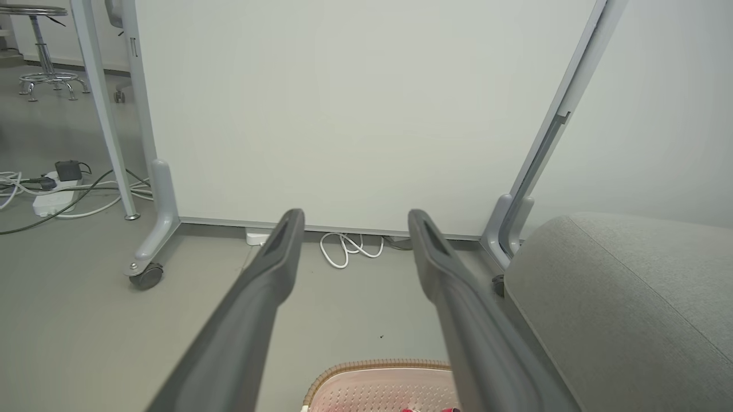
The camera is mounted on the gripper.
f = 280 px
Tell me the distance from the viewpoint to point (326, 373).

38.3 cm

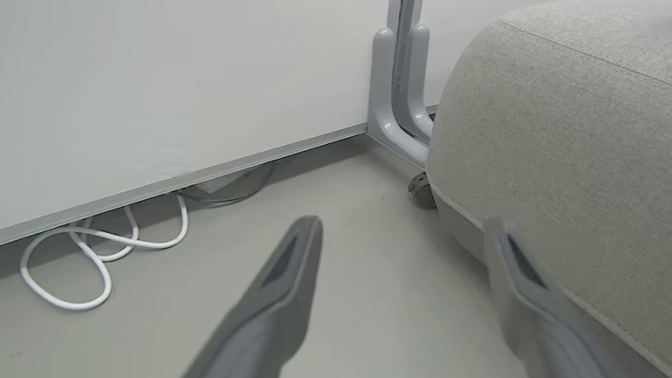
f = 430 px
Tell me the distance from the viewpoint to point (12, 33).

44.3 cm

